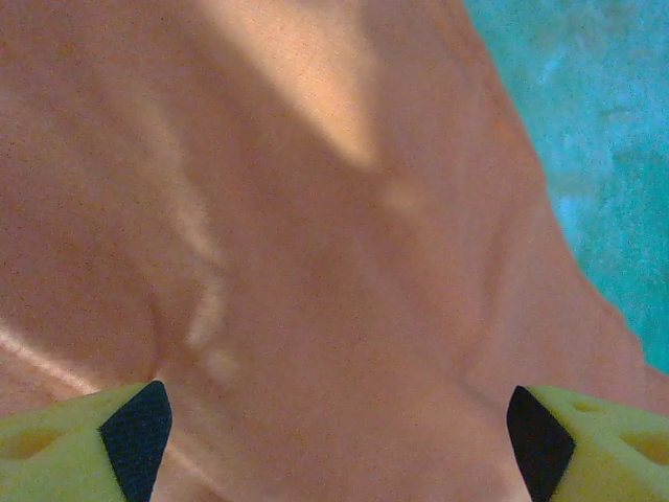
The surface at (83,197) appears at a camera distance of one hundred fourteen millimetres.
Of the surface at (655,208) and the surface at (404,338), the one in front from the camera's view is the surface at (404,338).
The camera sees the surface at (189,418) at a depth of one hundred thirty-seven millimetres.
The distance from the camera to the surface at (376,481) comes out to one hundred ninety-six millimetres.
